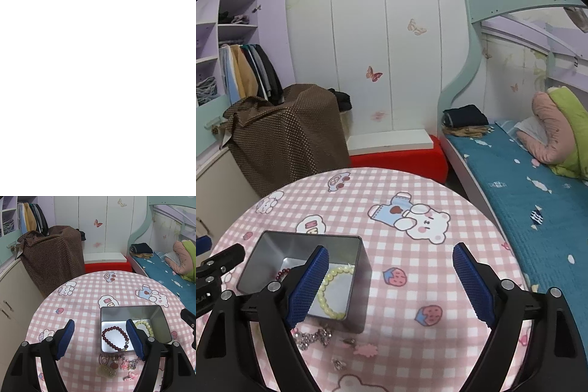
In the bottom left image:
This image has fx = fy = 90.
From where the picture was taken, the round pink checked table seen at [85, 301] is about 11.5 in away.
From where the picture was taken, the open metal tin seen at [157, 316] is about 7.5 in away.
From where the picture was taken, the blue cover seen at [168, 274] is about 36.8 in away.
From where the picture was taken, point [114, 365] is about 6.2 in away.
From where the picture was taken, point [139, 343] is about 2.7 in away.
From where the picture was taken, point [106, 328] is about 8.8 in away.
